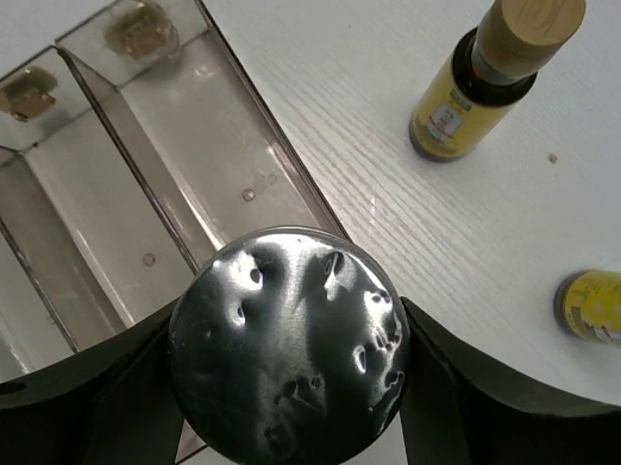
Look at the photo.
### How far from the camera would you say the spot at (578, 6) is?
15cm

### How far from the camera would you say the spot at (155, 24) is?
28cm

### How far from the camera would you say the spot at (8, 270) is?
32cm

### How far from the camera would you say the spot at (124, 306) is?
31cm

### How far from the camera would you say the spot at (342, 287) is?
11cm

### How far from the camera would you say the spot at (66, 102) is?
30cm

